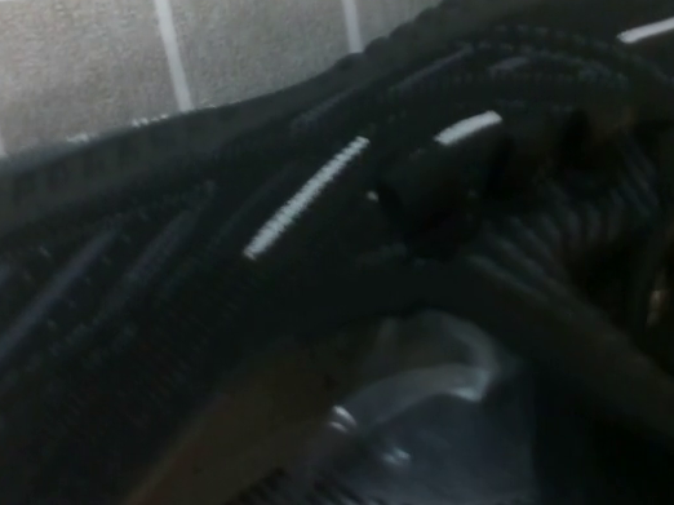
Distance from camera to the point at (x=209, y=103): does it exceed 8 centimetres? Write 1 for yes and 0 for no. 1
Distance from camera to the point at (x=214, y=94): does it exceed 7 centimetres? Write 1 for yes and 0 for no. 1
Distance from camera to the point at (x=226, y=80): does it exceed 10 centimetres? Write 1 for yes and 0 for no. 1
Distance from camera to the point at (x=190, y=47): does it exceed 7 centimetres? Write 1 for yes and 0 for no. 1
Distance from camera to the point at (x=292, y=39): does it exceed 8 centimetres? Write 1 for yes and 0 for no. 1
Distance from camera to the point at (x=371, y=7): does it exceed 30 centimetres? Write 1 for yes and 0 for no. 0
